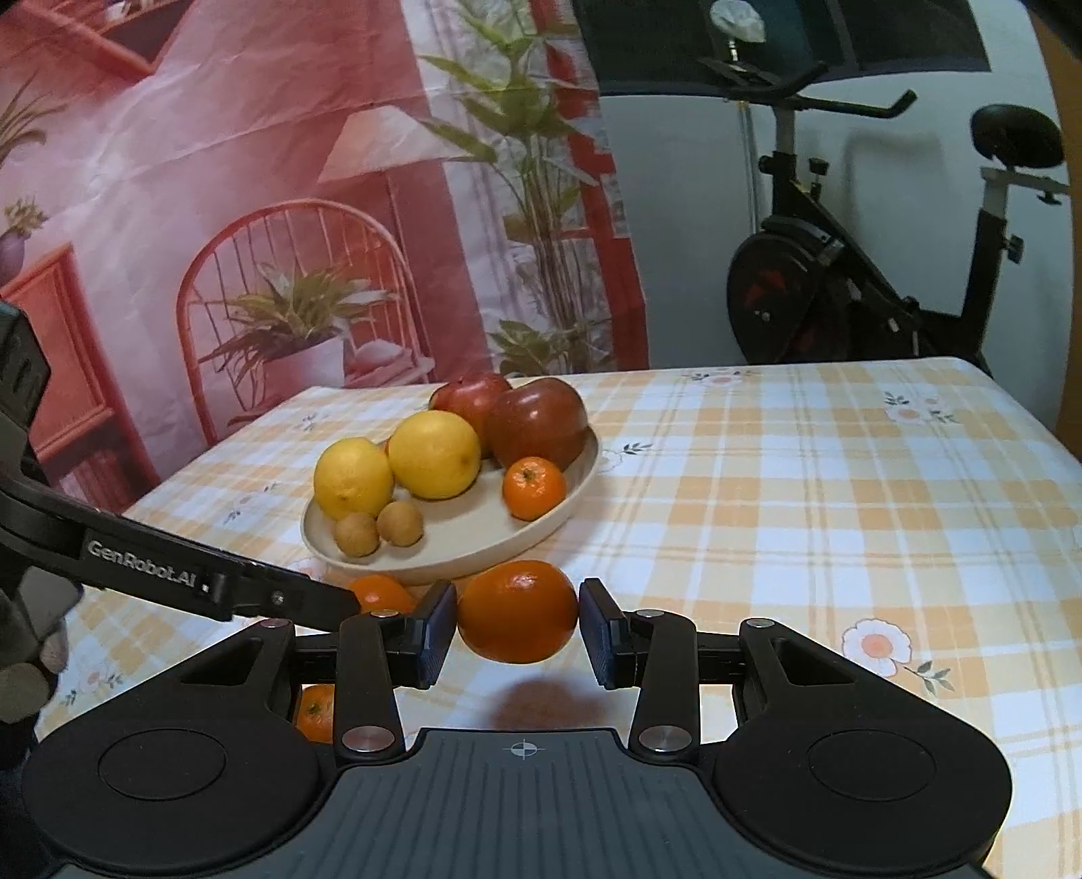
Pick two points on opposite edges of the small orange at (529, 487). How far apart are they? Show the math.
Actual span: about 3.5 cm
Opposite edges: (505, 503), (559, 469)
Apparent span = sqrt((559 - 505)^2 + (503 - 469)^2) = 64 px
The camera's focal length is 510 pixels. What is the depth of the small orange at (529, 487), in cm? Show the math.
Depth = focal length * actual span / apparent span = 510 * 3.5 / 64 = 27.9 cm
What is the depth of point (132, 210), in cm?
53.5
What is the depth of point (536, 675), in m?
0.194
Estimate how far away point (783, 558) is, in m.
0.212
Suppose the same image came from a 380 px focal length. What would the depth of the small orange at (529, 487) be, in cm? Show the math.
Depth = focal length * actual span / apparent span = 380 * 3.5 / 64 = 20.8 cm
